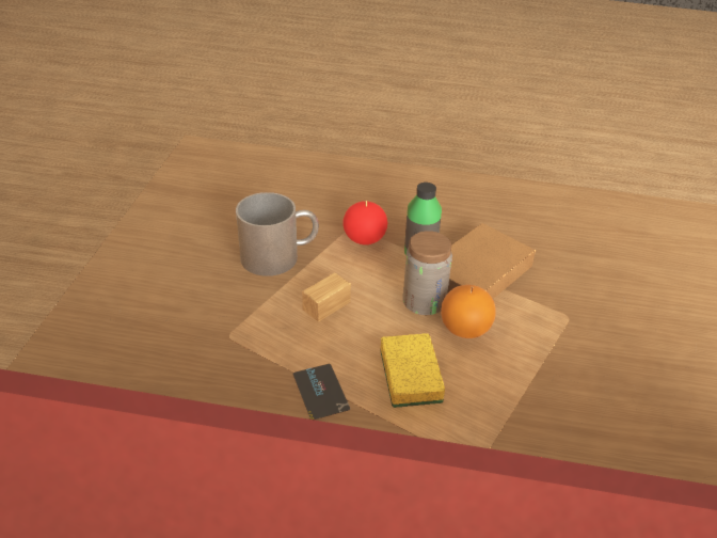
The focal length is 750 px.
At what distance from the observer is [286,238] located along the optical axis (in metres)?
1.147

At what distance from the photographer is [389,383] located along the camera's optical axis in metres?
0.982

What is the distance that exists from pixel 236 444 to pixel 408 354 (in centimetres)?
49.9

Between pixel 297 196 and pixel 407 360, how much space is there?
18.04 inches

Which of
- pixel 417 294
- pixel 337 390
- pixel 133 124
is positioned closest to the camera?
pixel 337 390

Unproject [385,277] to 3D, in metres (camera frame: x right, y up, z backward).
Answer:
(0.043, -0.013, -1.180)

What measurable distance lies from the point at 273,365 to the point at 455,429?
0.861 feet

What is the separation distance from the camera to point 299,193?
4.443 feet

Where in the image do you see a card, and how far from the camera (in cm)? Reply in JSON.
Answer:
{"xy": [321, 392], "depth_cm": 99.4}

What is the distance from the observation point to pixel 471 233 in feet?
3.988

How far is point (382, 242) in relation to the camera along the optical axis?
49.11 inches

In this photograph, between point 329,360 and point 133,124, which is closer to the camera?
point 329,360

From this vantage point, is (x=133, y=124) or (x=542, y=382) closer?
(x=542, y=382)

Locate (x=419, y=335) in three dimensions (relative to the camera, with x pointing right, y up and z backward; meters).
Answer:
(0.086, -0.093, -1.042)

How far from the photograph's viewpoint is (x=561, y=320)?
43.74 inches

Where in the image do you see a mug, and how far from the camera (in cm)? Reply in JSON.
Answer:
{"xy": [273, 240], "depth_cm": 113.5}

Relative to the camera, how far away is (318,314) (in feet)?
3.566

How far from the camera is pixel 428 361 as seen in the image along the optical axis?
1.005 meters

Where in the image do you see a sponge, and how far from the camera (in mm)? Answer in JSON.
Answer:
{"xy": [412, 370], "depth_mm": 991}

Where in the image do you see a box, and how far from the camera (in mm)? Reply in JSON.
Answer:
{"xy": [488, 260], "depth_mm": 1161}

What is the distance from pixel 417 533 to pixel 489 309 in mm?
514
